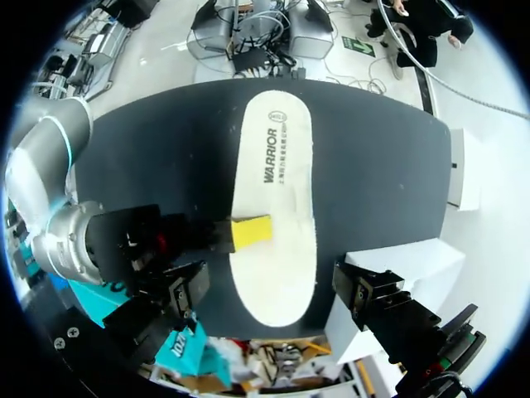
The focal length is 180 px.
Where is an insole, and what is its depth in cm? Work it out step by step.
Pixel: (273, 271)
Edge pixels: (232, 208), (311, 208)
Apparent span = 311 − 232 = 79 px
Physical span ≈ 7.1 cm
Depth = focal length × physical span / apparent span = 180 × 7.1 / 79 = 16.2 cm
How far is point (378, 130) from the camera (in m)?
0.292
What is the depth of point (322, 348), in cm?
138.0
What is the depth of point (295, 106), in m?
0.150
